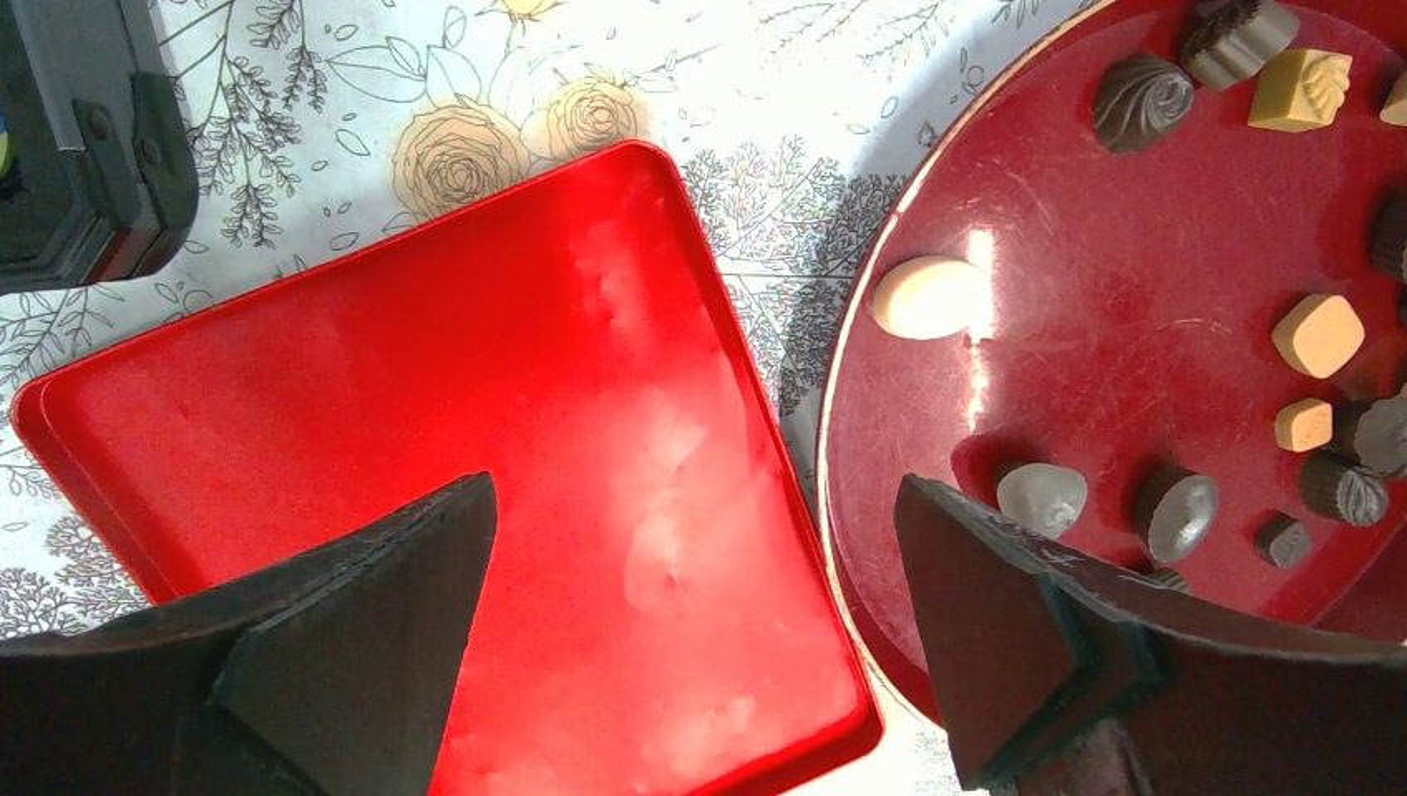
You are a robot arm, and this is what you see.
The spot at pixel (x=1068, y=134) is 0 inches above the table.
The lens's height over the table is 9 inches.
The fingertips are 4 inches off the table.
